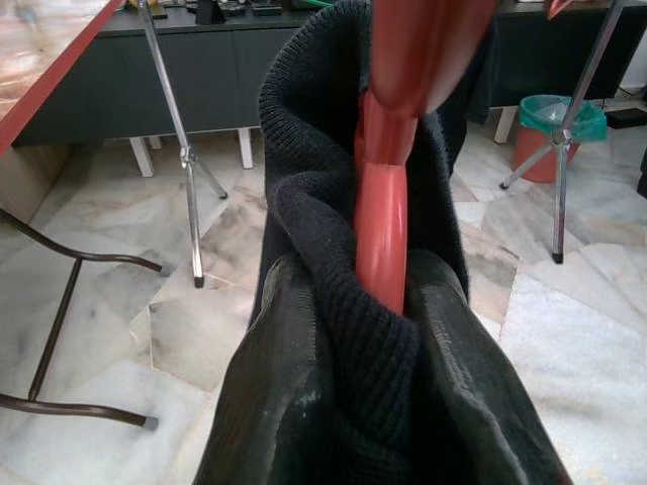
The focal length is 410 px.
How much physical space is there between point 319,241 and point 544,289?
1.181 meters

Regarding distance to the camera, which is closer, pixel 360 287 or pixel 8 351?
pixel 360 287

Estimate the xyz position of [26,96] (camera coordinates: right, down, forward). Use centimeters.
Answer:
(-31.6, -15.4, 42.6)

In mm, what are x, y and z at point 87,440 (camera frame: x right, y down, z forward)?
(-483, 398, 816)

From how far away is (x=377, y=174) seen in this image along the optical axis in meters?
0.071

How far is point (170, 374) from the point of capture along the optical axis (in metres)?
0.896

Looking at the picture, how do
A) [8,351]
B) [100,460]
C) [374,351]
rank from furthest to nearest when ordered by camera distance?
1. [8,351]
2. [100,460]
3. [374,351]

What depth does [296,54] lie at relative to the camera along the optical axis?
0.307 feet

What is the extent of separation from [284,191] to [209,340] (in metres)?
0.941

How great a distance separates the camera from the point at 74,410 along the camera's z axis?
76.1 centimetres

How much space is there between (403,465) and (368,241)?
0.112 feet

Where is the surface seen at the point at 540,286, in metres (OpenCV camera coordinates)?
(0.579, 0.119, 1.104)

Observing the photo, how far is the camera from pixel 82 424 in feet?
2.751

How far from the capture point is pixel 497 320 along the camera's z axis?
39.94 inches

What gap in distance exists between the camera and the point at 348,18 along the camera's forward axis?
0.291 ft

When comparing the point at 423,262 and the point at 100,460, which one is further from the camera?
the point at 100,460

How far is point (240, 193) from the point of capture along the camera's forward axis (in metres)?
1.411

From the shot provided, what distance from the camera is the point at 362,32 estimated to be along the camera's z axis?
0.089 meters

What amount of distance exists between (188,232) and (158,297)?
264 millimetres

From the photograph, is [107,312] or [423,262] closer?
[423,262]

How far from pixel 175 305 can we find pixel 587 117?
1455mm

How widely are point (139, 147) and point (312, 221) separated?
151.9cm

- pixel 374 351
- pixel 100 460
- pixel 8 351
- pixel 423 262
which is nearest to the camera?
pixel 374 351
